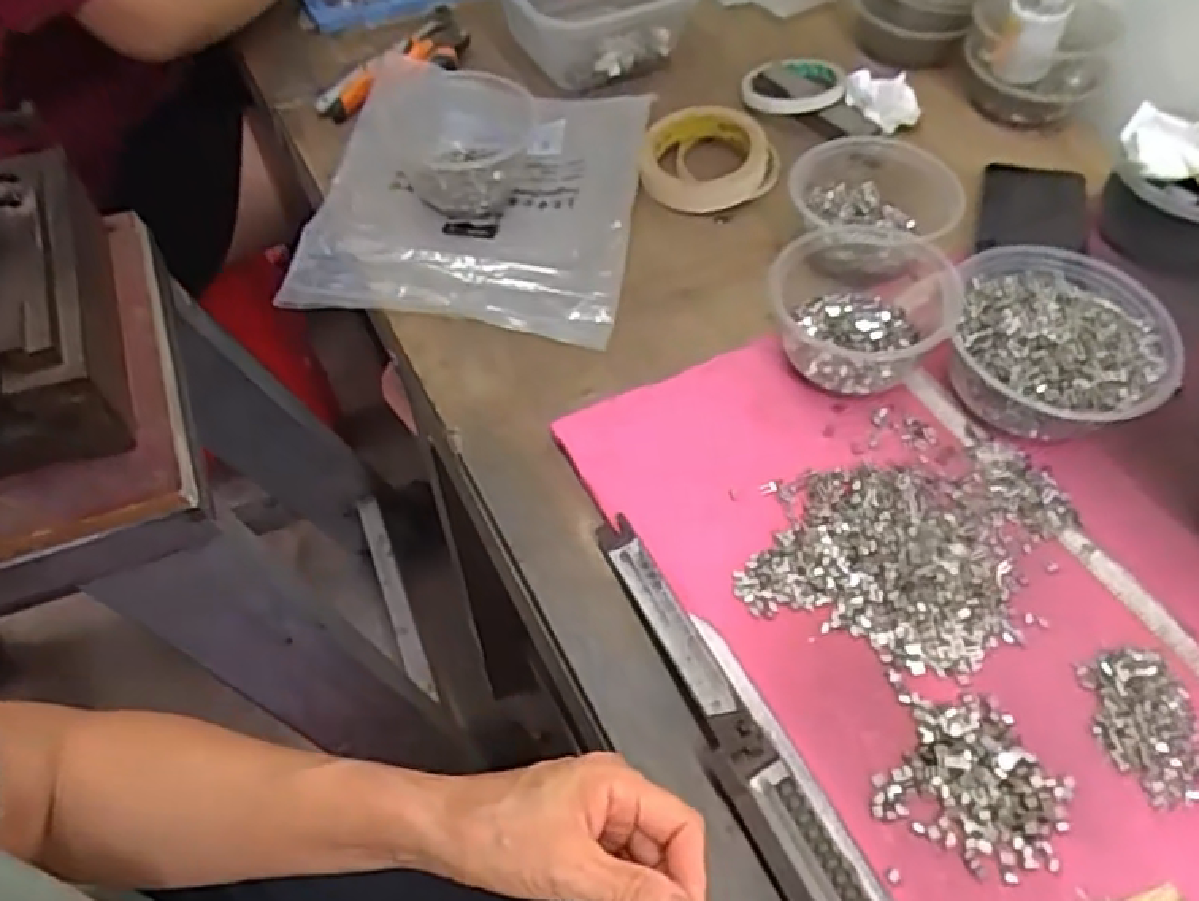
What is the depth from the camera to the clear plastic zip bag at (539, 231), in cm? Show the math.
Opposite edges: (302, 229), (624, 279)
Actual span across the view ~ 25.1 cm
Span in the image = sqrt((624 - 302)**2 + (279 - 229)**2) = 326 px
Focal length ~ 890 px
Distance = focal length * actual span / span in the image = 890 * 25.1 / 326 = 68.5 cm
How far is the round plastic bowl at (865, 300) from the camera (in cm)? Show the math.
Opposite edges: (769, 303), (963, 303)
Actual span across the view ~ 12.7 cm
Span in the image = 963 - 769 = 194 px
Distance = focal length * actual span / span in the image = 890 * 12.7 / 194 = 58.3 cm
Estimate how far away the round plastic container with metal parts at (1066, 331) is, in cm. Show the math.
Opposite edges: (951, 345), (1183, 345)
Actual span across the view ~ 14.5 cm
Span in the image = 1183 - 951 = 232 px
Distance = focal length * actual span / span in the image = 890 * 14.5 / 232 = 55.6 cm
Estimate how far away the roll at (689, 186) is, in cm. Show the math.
Opposite edges: (639, 162), (778, 163)
Actual span across the view ~ 10.9 cm
Span in the image = sqrt((778 - 639)**2 + (163 - 162)**2) = 139 px
Distance = focal length * actual span / span in the image = 890 * 10.9 / 139 = 69.8 cm
